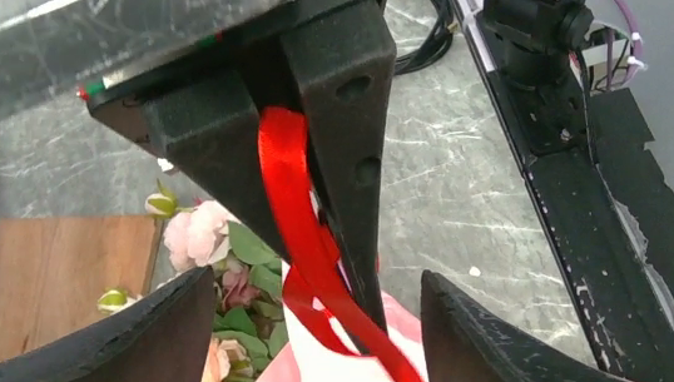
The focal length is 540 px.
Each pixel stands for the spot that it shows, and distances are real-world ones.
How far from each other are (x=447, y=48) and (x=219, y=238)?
341mm

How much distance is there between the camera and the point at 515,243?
50.9cm

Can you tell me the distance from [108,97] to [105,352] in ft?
0.158

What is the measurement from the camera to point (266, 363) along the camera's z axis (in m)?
0.466

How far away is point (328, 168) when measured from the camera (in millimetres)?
134

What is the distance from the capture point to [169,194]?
0.556 m

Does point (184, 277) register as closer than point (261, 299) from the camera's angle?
Yes

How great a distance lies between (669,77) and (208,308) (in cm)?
57.4

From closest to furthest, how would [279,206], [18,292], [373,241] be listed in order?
1. [279,206]
2. [373,241]
3. [18,292]

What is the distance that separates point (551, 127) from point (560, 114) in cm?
1.5

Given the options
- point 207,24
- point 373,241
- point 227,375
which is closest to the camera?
point 207,24

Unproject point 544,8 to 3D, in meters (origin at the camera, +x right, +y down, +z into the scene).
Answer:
(0.170, -0.150, 0.450)

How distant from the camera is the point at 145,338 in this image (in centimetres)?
9.3

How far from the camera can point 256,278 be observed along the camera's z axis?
1.609 ft

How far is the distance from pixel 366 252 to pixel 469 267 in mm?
371

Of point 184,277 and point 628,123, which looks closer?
point 184,277

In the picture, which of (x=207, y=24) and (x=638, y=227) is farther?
(x=638, y=227)

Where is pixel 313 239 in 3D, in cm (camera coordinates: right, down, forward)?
(-0.6, 1.2, 13.4)

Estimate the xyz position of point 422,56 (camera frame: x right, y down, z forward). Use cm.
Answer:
(9.7, -15.1, 62.2)

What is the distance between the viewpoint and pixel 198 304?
12.4cm

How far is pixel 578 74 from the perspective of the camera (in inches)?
21.76

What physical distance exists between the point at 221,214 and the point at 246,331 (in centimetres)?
10.8

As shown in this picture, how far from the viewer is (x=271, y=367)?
17.85 inches
